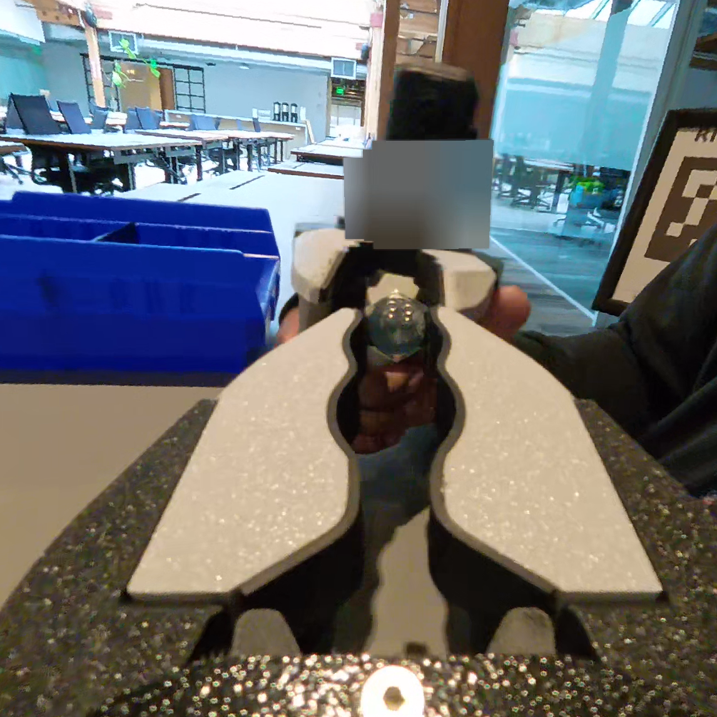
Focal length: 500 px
When the point at column 602, row 403 and the point at column 505, row 486 are compared by distance to the camera, the closer is the point at column 505, row 486.
From the viewpoint of this photo, the point at column 576, row 300 is 357.9 centimetres away.
A straight line from the point at column 602, row 403 to the point at column 665, row 207 would be 50.4 centimetres long.
The z-distance from the camera to the point at column 665, row 207 is 70.2 centimetres.
A string stretched from the point at column 633, row 51 to the point at column 110, row 630 would measure 486.5 centimetres.
